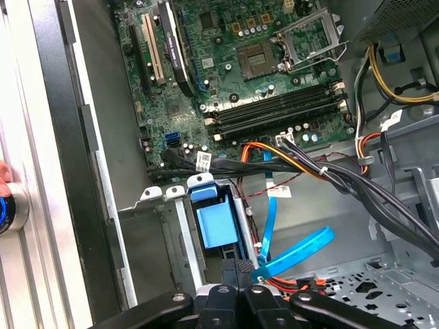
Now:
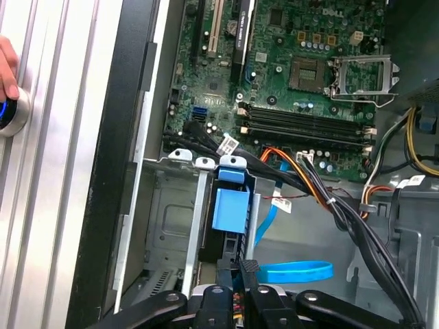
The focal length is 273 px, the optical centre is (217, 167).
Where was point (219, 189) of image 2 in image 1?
[198, 210]
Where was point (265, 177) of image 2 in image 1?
[251, 174]
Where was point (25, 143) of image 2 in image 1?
[35, 228]
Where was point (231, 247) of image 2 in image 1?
[232, 258]
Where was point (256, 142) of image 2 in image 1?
[234, 143]
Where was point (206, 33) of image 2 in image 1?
[149, 64]
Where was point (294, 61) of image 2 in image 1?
[239, 53]
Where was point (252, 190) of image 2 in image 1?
[231, 197]
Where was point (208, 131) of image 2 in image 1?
[187, 151]
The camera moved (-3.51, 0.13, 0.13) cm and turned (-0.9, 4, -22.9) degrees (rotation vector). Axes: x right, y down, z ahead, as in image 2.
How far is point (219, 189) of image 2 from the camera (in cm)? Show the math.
Same point in image 1: (198, 210)
Lens distortion: small
Corrected for the turn = (198, 210) rotated by (0.9, -4, 22.9) degrees = (165, 191)
Shift in x = 165 − 219 = -54 px
Pixels from centre = 165 − 217 = -52 px
Depth = (focal length × move right − pixels from centre × move ahead) ÷ shift = (273 × (-3.51) − (-52) × 0.13) ÷ (-54) = (-958.23 − (-6.76)) ÷ (-54) = -951.47 ÷ (-54) = 17.6 cm
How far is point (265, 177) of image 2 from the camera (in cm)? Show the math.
Same point in image 1: (251, 174)
Lens distortion: small
Corrected for the turn = (251, 174) rotated by (0.9, -4, 22.9) degrees = (228, 179)
Shift in x = 228 − 265 = -37 px
Pixels from centre = 228 − 217 = 11 px
Depth = (focal length × move right − pixels from centre × move ahead) ÷ shift = (273 × (-3.51) − 11 × 0.13) ÷ (-37) = (-958.23 − 1.43) ÷ (-37) = -959.66 ÷ (-37) = 25.9 cm
